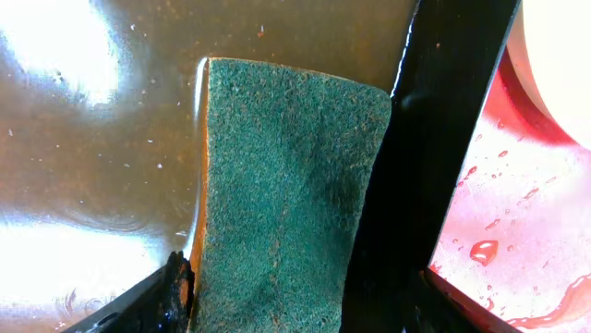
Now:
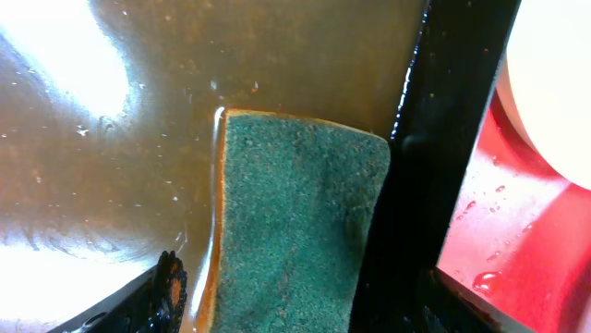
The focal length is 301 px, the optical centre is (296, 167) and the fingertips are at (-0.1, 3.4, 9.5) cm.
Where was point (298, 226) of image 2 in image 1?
[290, 187]
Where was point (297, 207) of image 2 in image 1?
[289, 166]
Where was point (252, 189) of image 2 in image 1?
[239, 143]
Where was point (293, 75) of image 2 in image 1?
[287, 20]
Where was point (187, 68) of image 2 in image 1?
[165, 12]
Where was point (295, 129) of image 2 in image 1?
[286, 78]
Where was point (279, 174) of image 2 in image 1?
[269, 128]
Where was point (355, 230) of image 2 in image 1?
[352, 191]
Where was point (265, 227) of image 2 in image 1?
[254, 187]
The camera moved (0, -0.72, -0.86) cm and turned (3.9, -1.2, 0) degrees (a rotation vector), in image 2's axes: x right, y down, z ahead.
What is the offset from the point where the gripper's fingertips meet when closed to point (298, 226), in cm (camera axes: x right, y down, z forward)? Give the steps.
Match in image 1: (290, 187)
Lens distortion: small
Without the rotation = (290, 187) rotated by (-3.9, 1.2, 0) degrees = (296, 208)
Disparity in y = 208 − 226 = -18 px
Pixels from centre = 208 − 167 = 41 px
Depth = (focal length × move down − pixels from centre × move ahead) ÷ disparity = (301 × (-0.72) − 41 × (-0.86)) ÷ (-18) = (-216.72 − (-35.26)) ÷ (-18) = -181.46 ÷ (-18) = 10.1 cm
Right of the camera = (x − centre x) × depth ÷ focal length = (298 − 296) × 10.1 ÷ 301 = 0.1 cm
Down from the camera = (y − centre y) × depth ÷ focal length = (226 − 167) × 10.1 ÷ 301 = 2.0 cm
Offset = (right, down, depth) − fingertips = (0.1, 2.0, 10.1) − (-0.1, 3.4, 9.5) = (0.2, -1.4, 0.6) cm
Between the fingers? maybe
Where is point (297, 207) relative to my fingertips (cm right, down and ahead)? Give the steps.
Match in image 1: (289, 166)
Lens distortion: small
Without the rotation = (289, 166) rotated by (-3.9, 1.2, 0) degrees = (295, 187)
Disparity in y = 187 − 207 = -20 px
Pixels from centre = 187 − 167 = 20 px
Depth = (focal length × move down − pixels from centre × move ahead) ÷ disparity = (301 × (-0.72) − 20 × (-0.86)) ÷ (-20) = (-216.72 − (-17.2)) ÷ (-20) = -199.52 ÷ (-20) = 10.0 cm
Right of the camera = (x − centre x) × depth ÷ focal length = (297 − 296) × 10.0 ÷ 301 = 0.0 cm
Down from the camera = (y − centre y) × depth ÷ focal length = (207 − 167) × 10.0 ÷ 301 = 1.3 cm
Offset = (right, down, depth) − fingertips = (0.0, 1.3, 10.0) − (-0.1, 3.4, 9.5) = (0.1, -2.1, 0.5) cm
Between the fingers? maybe
